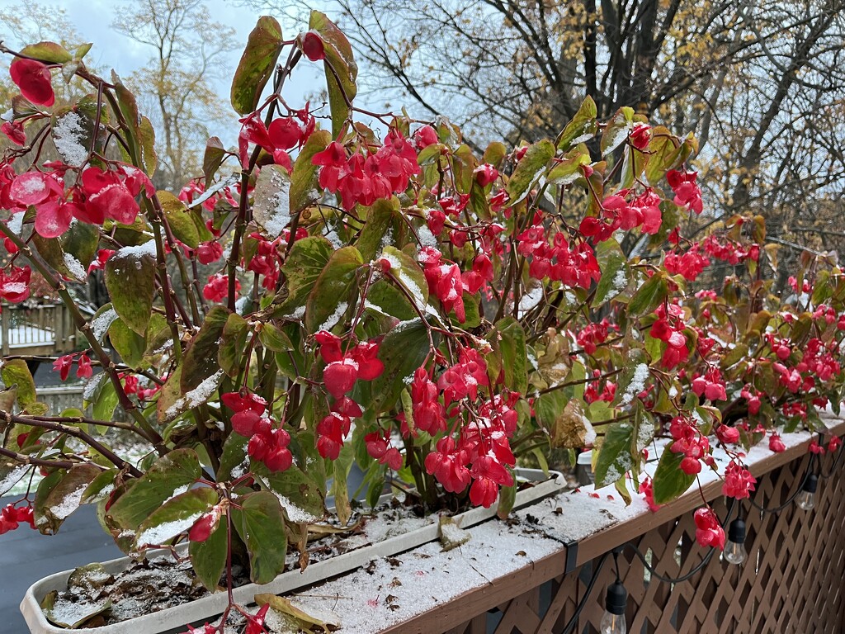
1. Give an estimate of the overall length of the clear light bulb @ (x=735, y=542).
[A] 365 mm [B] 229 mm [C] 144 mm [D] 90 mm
D
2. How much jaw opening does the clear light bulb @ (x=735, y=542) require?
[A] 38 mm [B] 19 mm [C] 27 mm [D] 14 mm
A
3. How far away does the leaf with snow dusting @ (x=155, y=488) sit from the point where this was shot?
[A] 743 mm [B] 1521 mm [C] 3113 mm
A
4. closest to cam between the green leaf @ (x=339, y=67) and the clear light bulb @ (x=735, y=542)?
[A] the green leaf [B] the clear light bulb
A
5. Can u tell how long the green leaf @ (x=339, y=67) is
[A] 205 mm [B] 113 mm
B
